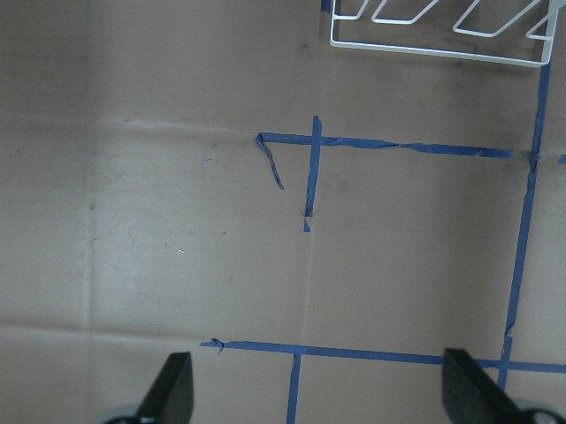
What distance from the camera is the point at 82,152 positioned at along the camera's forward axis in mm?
454

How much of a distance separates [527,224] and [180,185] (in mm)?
390

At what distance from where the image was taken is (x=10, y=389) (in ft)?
1.607

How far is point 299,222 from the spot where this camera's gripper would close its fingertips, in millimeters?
305

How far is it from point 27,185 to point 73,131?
82mm

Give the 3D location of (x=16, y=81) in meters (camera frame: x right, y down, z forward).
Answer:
(-0.297, -0.140, 0.445)

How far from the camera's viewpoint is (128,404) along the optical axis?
0.491 meters

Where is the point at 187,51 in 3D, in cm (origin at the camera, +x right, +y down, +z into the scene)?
(-10.9, -17.0, 44.1)

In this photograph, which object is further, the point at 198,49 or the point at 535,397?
the point at 535,397

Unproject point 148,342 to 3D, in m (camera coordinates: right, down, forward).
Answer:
(-0.164, 0.156, 0.480)

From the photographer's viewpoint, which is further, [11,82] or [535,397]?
[535,397]

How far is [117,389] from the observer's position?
489 mm

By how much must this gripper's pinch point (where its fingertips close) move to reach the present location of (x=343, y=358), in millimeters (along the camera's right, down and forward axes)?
(54, 114, 319)

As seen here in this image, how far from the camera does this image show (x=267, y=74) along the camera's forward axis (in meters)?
0.443

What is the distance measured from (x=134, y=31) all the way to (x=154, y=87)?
6.1 cm

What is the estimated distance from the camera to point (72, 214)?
1.516 ft

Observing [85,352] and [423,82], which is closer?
[423,82]

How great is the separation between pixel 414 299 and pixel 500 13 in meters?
0.323

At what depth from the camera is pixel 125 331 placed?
479 millimetres

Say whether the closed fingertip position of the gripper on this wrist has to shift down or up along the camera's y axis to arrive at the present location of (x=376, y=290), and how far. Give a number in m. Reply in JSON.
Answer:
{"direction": "down", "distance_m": 0.032}

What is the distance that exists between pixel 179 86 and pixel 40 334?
33.3 cm

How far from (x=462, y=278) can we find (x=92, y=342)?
437 mm

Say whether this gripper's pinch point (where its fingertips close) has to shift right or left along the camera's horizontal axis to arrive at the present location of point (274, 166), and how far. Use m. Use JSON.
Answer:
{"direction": "left", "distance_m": 0.025}

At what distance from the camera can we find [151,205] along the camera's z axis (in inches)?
18.14

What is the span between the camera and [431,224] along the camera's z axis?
0.459 metres
